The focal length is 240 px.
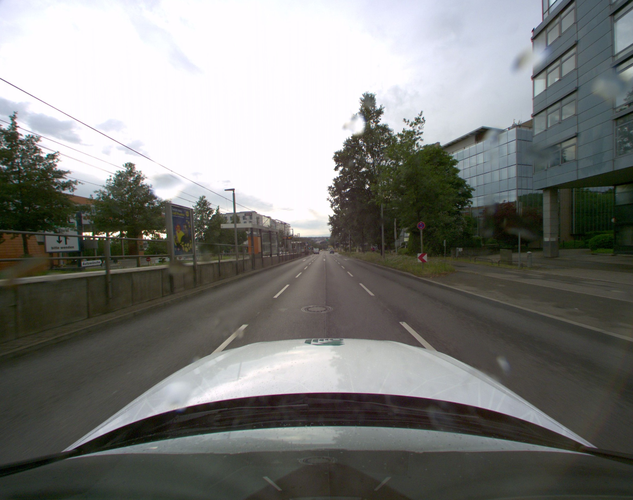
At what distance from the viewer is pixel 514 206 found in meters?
34.0

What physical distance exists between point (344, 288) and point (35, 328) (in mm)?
8024

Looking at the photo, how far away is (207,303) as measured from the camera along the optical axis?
7.20 metres

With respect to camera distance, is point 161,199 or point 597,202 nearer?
point 161,199

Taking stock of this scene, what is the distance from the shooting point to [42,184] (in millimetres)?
20884

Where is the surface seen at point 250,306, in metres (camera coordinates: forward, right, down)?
(6.74, -2.02, 1.63)

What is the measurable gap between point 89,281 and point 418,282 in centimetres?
1104

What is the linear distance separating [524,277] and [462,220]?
1739 cm

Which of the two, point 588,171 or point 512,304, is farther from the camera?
point 588,171

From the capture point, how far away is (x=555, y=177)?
19.9 meters

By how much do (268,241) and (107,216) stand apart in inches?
883

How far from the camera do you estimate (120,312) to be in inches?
230

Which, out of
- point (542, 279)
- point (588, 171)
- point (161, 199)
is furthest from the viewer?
point (161, 199)

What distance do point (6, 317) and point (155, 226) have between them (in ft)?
101

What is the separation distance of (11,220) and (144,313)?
23886 mm

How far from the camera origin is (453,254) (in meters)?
25.5

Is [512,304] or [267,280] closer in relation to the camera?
[512,304]

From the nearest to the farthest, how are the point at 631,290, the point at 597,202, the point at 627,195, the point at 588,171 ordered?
the point at 631,290 → the point at 588,171 → the point at 627,195 → the point at 597,202

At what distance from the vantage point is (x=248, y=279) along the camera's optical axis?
1298 cm

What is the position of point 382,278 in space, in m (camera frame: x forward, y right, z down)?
(12.54, 3.28, 1.54)

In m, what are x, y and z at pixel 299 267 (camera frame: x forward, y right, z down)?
(21.87, -2.03, 1.69)

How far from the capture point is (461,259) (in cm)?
2227

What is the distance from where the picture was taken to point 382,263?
2110 cm
